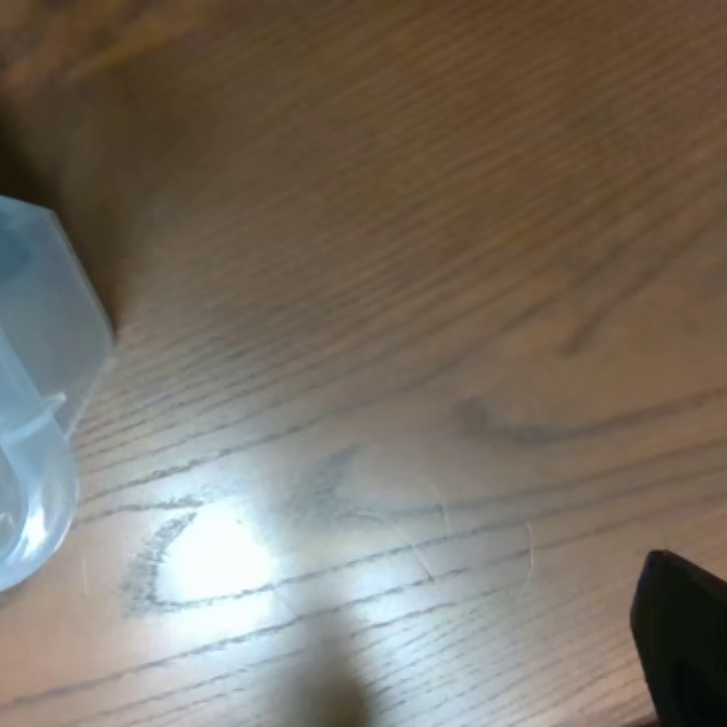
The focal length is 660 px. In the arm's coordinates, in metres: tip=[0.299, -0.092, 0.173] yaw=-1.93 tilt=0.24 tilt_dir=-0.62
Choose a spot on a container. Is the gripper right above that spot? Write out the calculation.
Container: pixel (7, 352)
Going straight down, the gripper lands at: (284, 356)
Error right in the picture ≈ -0.062 m
Error up in the picture ≈ 0.026 m
Picture right, in the arm's axes = (cos(yaw), sin(yaw)) = (cos(-1.93), sin(-1.93)) = (-0.352, -0.936)
Picture up, in the arm's axes = (-sin(yaw), cos(yaw)) = (0.936, -0.352)
Move = error right × picture right + error up × picture up = -0.062 × (-0.352, -0.936) + 0.026 × (0.936, -0.352) = (0.046, 0.049) m
Target = tip + move = (0.299, -0.092) + (0.046, 0.049) = (0.345, -0.043) m
Length of the move = √(0.046² + 0.049²) = 0.067 m
Lined up (within 0.02 m)? 0.067 ≥ 0.02, so no
